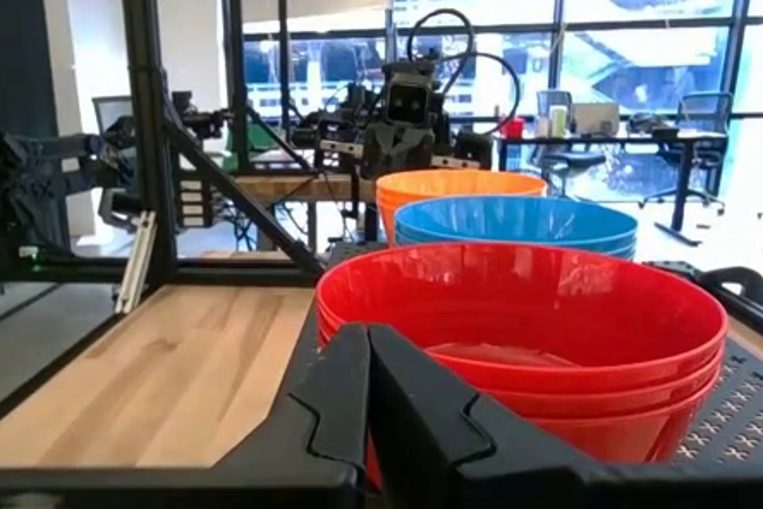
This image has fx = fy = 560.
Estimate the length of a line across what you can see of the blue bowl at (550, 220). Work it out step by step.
Actual size ≈ 11.8 cm
Edges: (396, 216), (636, 227)
Size in pixels = √((636 − 396)² + (227 − 216)²) = 240 px
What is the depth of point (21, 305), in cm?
316.9
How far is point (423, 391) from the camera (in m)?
0.08
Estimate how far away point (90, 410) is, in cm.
48.1
